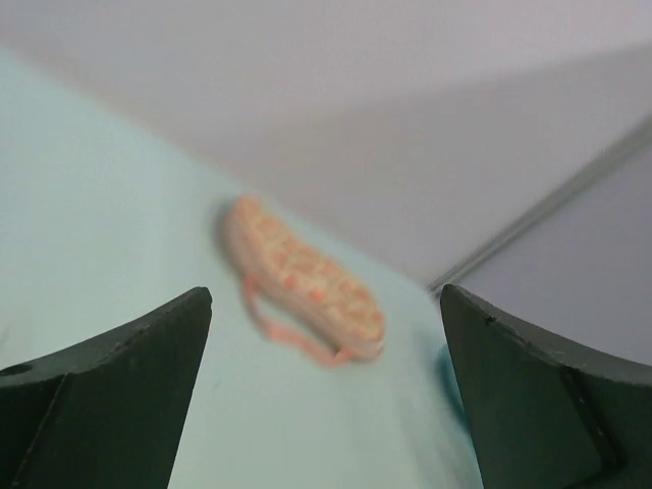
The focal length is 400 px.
Can you tell how far point column 369, row 140 is from the camera (centimetres)? -> It's roughly 72.3 centimetres from the lens.
what's the real distance point column 609, row 443 to point column 404, row 444
Report lengths in centimetres. -> About 49.6 centimetres.
How long would a straight line from point column 369, row 140 to point column 400, row 245 be (centimetres)? -> Just about 30.8 centimetres.
